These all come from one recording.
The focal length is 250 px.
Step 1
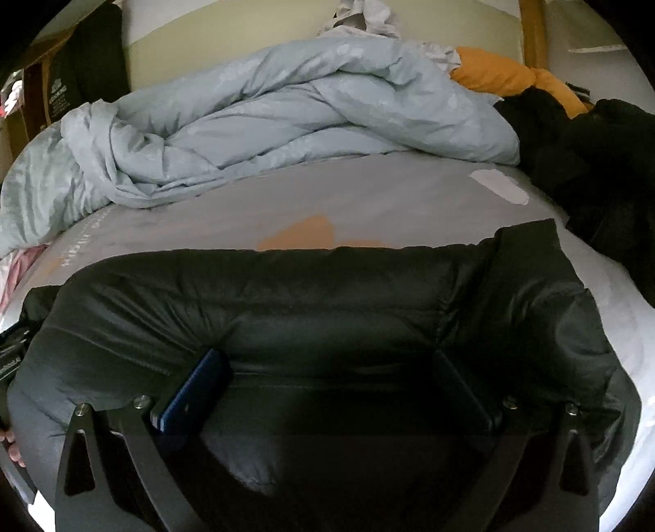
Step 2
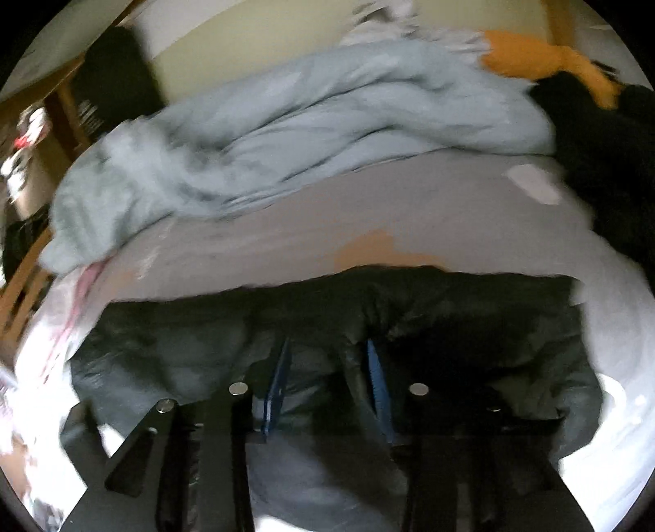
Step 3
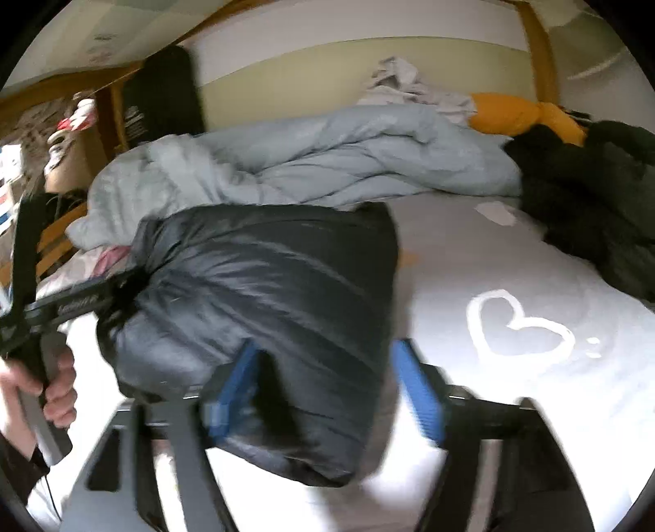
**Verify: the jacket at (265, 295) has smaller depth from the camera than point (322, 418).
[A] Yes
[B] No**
[B]

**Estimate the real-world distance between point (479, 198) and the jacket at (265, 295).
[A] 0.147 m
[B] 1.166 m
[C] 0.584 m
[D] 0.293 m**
[C]

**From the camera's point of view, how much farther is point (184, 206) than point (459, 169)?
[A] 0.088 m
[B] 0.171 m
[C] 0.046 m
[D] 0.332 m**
[B]

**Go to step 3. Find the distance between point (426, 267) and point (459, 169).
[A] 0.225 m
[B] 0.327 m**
[B]

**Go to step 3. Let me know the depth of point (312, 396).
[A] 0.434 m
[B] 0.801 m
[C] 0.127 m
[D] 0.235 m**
[C]

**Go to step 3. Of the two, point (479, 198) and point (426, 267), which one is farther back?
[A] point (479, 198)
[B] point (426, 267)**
[A]

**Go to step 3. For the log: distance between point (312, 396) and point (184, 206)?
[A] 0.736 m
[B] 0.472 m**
[A]

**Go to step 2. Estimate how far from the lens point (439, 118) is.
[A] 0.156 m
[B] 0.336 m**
[B]

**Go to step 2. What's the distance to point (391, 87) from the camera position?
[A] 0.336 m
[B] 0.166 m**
[A]

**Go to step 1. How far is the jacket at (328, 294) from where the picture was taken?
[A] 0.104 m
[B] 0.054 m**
[A]

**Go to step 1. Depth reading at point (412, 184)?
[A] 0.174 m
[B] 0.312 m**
[B]

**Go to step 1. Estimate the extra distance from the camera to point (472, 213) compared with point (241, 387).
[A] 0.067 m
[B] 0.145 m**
[B]

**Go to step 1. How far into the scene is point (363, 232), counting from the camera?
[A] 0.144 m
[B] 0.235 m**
[B]

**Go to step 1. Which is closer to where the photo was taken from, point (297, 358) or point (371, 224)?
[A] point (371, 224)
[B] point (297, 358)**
[B]

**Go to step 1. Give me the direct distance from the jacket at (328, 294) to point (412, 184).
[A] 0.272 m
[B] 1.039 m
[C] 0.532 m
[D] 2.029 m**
[A]

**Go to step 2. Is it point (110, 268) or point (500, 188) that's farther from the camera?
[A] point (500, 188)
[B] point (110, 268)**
[B]

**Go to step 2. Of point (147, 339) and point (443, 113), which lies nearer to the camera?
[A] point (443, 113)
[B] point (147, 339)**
[B]

